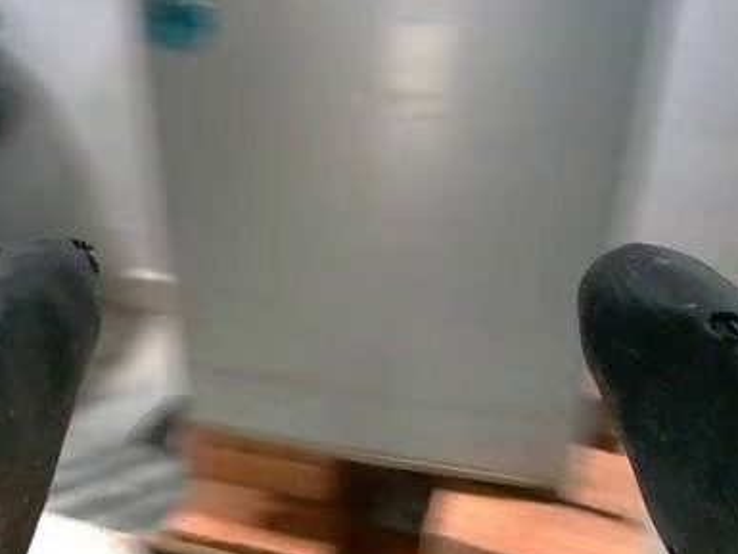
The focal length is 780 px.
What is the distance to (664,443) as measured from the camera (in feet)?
0.29

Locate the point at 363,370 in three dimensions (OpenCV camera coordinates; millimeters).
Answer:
(-8, 100, 843)

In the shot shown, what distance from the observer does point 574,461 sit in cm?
85.9

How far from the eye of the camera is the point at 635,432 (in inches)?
3.70

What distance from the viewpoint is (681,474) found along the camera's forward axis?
8.4 centimetres

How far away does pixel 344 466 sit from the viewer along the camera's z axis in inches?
40.38

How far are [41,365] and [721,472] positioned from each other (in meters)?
0.07

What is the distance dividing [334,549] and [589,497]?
1.044 feet

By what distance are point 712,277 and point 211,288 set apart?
0.77 m

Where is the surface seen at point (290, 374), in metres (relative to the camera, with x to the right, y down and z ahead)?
(-0.088, 0.107, 0.859)

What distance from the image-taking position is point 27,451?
76mm

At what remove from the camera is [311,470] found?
1.00 m

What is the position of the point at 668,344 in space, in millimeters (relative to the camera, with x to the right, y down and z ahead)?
(32, 7, 86)

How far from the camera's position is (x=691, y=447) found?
0.08 meters

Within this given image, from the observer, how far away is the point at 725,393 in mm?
75

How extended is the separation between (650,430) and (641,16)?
0.59 metres
